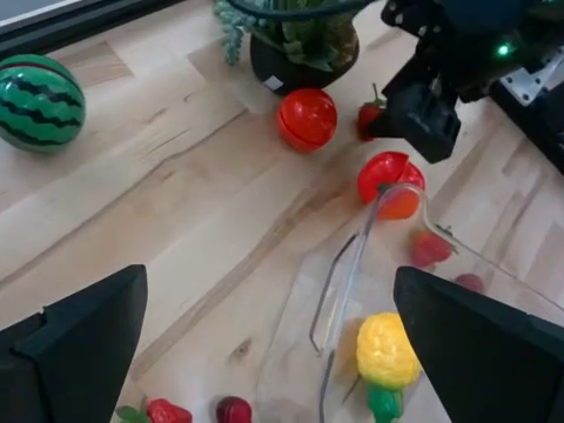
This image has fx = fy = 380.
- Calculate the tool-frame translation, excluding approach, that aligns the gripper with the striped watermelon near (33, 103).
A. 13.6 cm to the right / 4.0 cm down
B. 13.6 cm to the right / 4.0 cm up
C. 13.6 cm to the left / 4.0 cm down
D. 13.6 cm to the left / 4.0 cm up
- D
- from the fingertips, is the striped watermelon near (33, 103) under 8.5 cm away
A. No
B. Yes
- A
